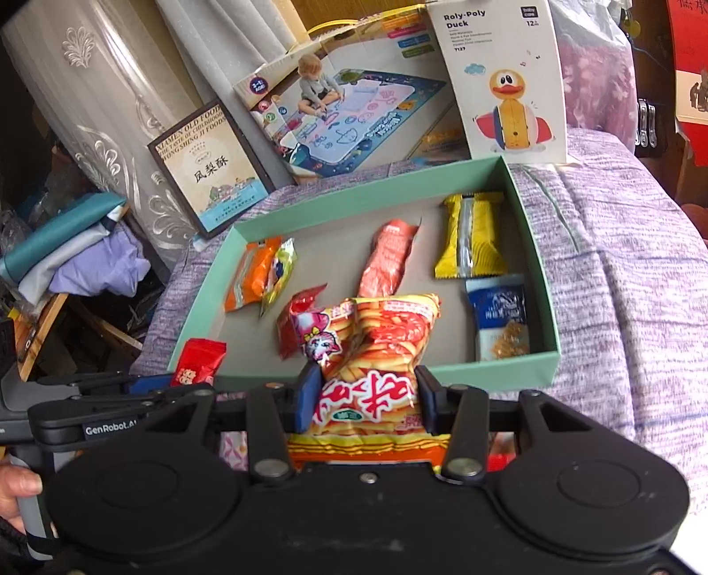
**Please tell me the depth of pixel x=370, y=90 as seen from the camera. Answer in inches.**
16.1 in

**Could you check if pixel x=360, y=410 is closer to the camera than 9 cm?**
no

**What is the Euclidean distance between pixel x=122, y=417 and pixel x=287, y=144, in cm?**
48.0 cm

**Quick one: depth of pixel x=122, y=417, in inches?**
5.3 in

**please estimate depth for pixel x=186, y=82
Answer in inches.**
18.7 in

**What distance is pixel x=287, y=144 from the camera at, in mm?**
499 mm

